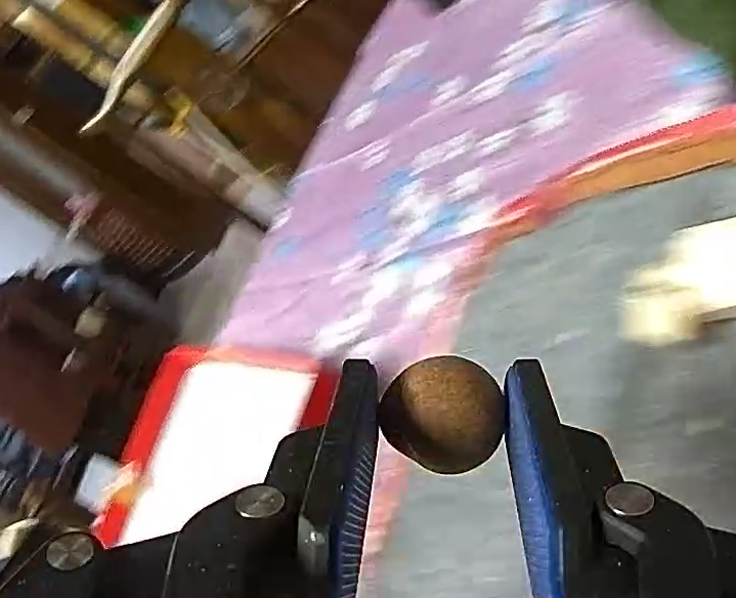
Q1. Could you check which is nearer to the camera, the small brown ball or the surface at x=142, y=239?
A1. The small brown ball.

